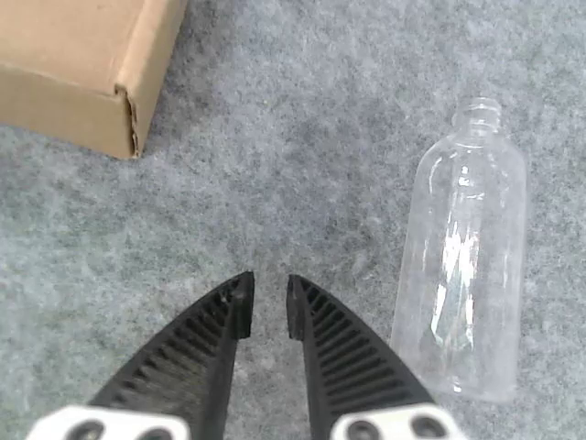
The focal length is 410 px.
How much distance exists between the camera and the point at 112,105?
0.107 meters

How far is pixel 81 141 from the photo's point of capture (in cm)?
13.6

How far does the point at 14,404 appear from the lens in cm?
12.3

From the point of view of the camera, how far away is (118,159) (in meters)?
0.144

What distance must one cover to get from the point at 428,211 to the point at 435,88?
0.059 meters

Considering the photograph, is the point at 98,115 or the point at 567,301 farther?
the point at 567,301

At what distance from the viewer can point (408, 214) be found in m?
0.177

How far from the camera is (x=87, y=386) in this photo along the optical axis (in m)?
0.130

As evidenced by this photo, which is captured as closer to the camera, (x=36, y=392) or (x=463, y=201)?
(x=36, y=392)

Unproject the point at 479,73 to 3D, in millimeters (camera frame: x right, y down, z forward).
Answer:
(87, -72, 203)

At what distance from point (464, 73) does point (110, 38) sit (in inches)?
6.35

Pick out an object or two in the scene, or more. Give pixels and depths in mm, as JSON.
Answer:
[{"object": "bottle", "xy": [467, 248], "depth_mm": 182}]

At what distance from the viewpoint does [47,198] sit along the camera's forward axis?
0.445 ft

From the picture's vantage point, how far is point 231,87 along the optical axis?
162 mm

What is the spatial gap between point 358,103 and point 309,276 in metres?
0.078

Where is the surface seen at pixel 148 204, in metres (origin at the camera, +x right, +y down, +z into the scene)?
(-0.053, -0.006, 0.145)

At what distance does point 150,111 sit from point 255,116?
4.1 cm

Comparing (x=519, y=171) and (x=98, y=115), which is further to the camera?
(x=519, y=171)
